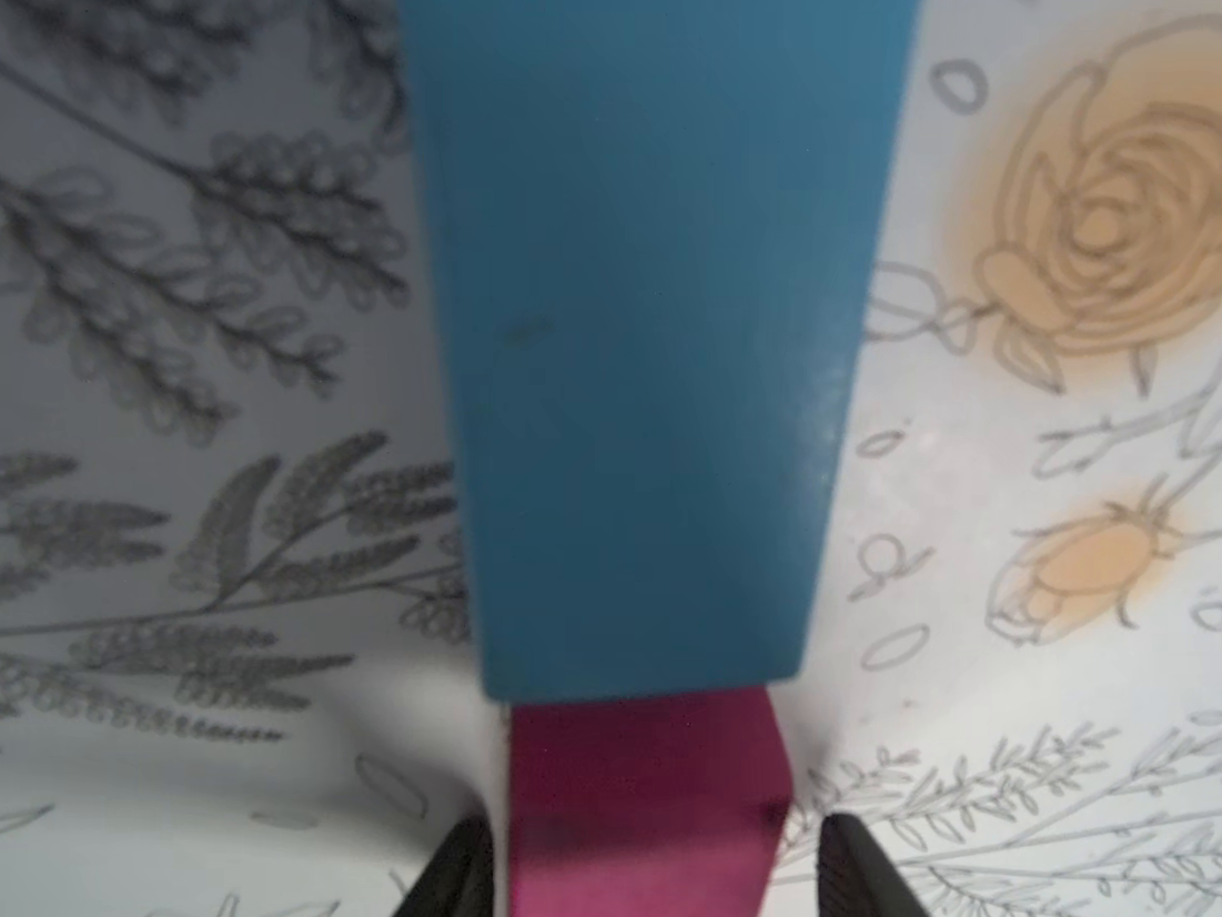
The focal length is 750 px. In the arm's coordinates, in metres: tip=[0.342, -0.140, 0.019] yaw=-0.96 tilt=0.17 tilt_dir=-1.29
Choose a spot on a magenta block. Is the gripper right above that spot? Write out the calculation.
Magenta block: at (637, 884)
Where the gripper would land: (646, 847)
Error right in the picture ~ -0.003 m
Error up in the picture ~ 0.015 m, after correcting for the viewing angle (in raw pixels, the point is below the landing spot)
Picture right, in the arm's axes = (cos(yaw), sin(yaw)) = (cos(-0.96), sin(-0.96)) = (0.574, -0.819)
Picture up, in the arm's axes = (-sin(yaw), cos(yaw)) = (0.819, 0.574)
Move = error right * picture right + error up * picture up = -0.003 * (0.574, -0.819) + 0.015 * (0.819, 0.574) = (0.011, 0.011) m
Target = tip + move = (0.342, -0.140) + (0.011, 0.011) = (0.353, -0.129) m
Length of the move = sqrt(0.011**2 + 0.011**2) = 0.016 m
Lined up (within 0.02 m)? 0.016 < 0.02, so yes
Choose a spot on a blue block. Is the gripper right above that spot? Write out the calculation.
Blue block: at (654, 245)
Where the gripper would land: (646, 847)
Error right in the picture ~ -0.002 m
Error up in the picture ~ 0.078 m
Picture right, in the arm's axes = (cos(yaw), sin(yaw)) = (cos(-0.96), sin(-0.96)) = (0.574, -0.819)
Picture up, in the arm's axes = (-sin(yaw), cos(yaw)) = (0.819, 0.574)
Move = error right * picture right + error up * picture up = -0.002 * (0.574, -0.819) + 0.078 * (0.819, 0.574) = (0.063, 0.046) m
Target = tip + move = (0.342, -0.140) + (0.063, 0.046) = (0.405, -0.094) m
Length of the move = sqrt(0.063**2 + 0.046**2) = 0.078 m
Lined up (within 0.02 m)? 0.078 >= 0.02, so no
